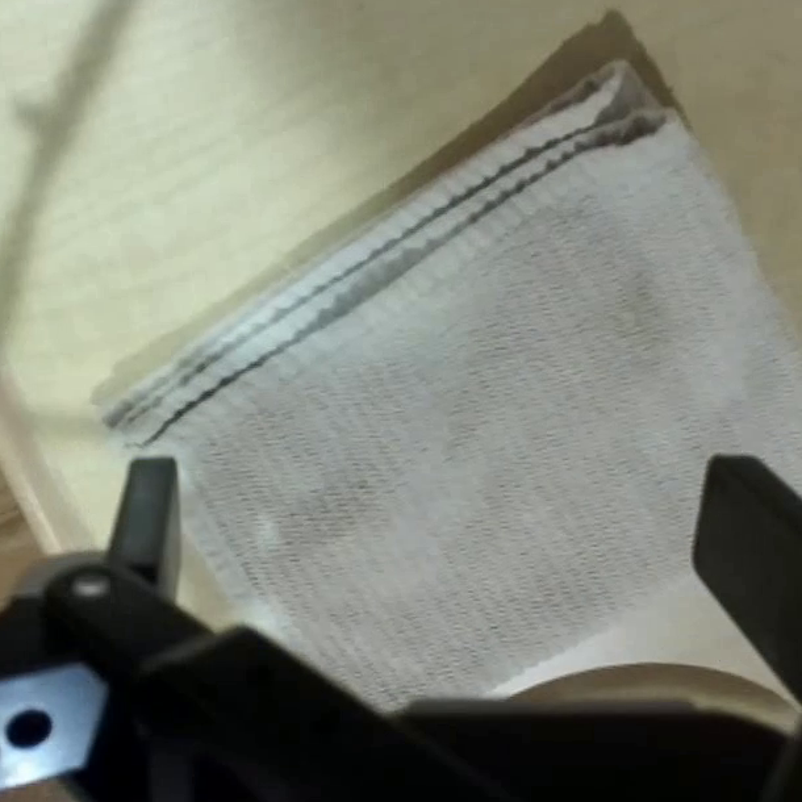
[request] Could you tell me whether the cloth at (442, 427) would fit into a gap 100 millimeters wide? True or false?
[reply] False
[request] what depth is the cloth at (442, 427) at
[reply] That's 33.6 centimeters.
